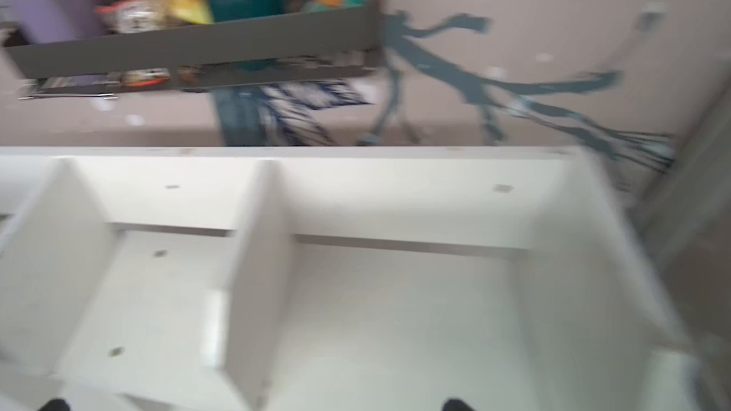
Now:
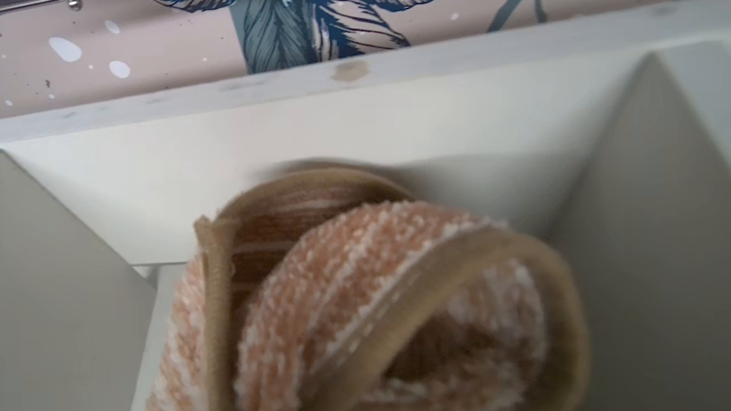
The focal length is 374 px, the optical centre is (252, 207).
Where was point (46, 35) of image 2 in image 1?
hidden
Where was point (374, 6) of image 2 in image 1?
[300, 105]
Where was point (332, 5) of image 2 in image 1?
[272, 101]
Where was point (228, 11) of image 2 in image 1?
[208, 96]
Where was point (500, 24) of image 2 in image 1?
[381, 126]
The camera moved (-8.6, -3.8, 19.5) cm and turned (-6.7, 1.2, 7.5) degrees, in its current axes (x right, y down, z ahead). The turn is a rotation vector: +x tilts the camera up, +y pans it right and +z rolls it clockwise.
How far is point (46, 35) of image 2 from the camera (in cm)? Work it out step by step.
Match in image 1: hidden, so can't triangulate
Estimated depth ≈ 43.4 cm
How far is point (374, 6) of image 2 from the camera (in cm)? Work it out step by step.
Match in image 1: (300, 105)
Lens distortion: small, but non-square pixels can throw off triangulation
Estimated depth ≈ 37.8 cm
